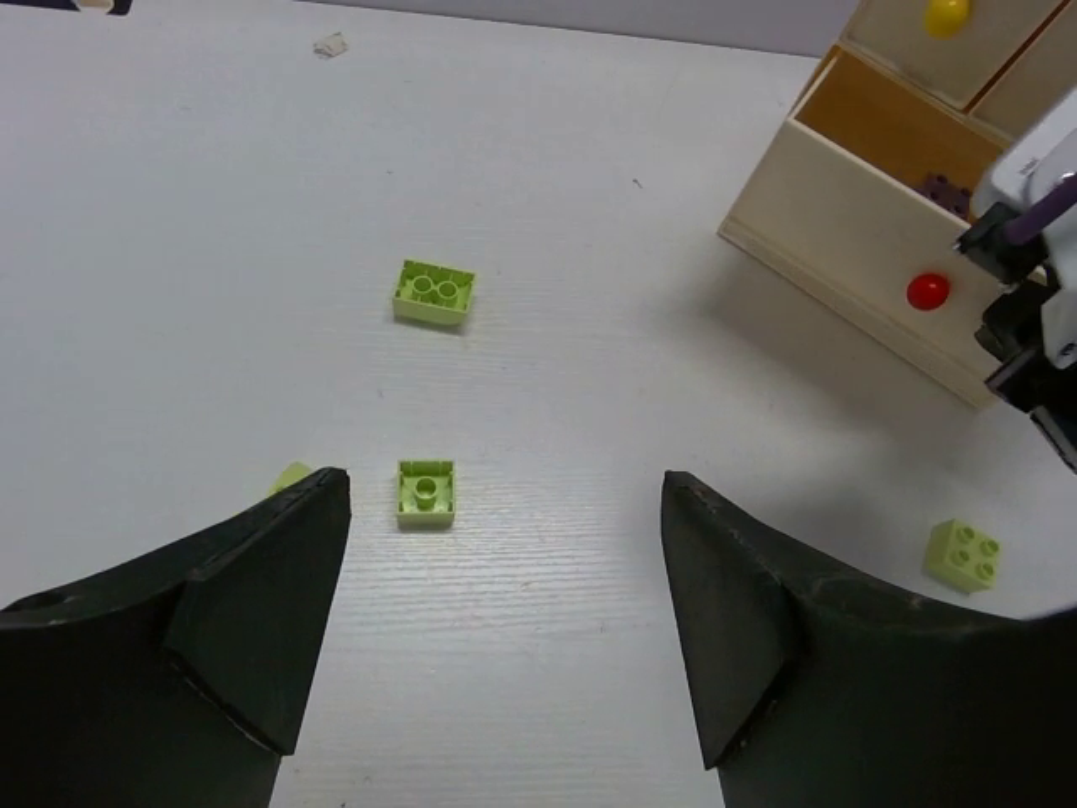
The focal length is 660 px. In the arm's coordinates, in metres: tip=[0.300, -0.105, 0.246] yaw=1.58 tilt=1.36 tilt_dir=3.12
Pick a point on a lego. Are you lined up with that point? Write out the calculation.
Lego: at (963, 554)
Where the gripper would land, going straight down: (442, 637)
Gap right in the picture ≈ 0.310 m
Gap up in the picture ≈ 0.053 m
Picture right, in the arm's axes = (cos(yaw), sin(yaw)) = (cos(1.58), sin(1.58)) = (-0.009, 1.000)
Picture up, in the arm's axes = (-sin(yaw), cos(yaw)) = (-1.000, -0.009)
Move = gap right × picture right + gap up × picture up = 0.310 × (-0.009, 1.000) + 0.053 × (-1.000, -0.009) = (-0.056, 0.310) m
Goal = tip + move = (0.300, -0.105) + (-0.056, 0.310) = (0.244, 0.205) m
Length of the move = √((-0.056)² + 0.310²) = 0.315 m
Lined up (within 0.02 m)? 0.315 ≥ 0.02, so no
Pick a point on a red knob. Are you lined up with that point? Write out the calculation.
Red knob: at (929, 290)
Where the gripper would land, going straight down: (442, 637)
Gap right in the picture ≈ 0.225 m
Gap up in the picture ≈ 0.154 m
Picture right, in the arm's axes = (cos(yaw), sin(yaw)) = (cos(1.58), sin(1.58)) = (-0.009, 1.000)
Picture up, in the arm's axes = (-sin(yaw), cos(yaw)) = (-1.000, -0.009)
Move = gap right × picture right + gap up × picture up = 0.225 × (-0.009, 1.000) + 0.154 × (-1.000, -0.009) = (-0.156, 0.224) m
Goal = tip + move = (0.300, -0.105) + (-0.156, 0.224) = (0.144, 0.119) m
Length of the move = √((-0.156)² + 0.224²) = 0.273 m
Lined up (within 0.02 m)? 0.273 ≥ 0.02, so no
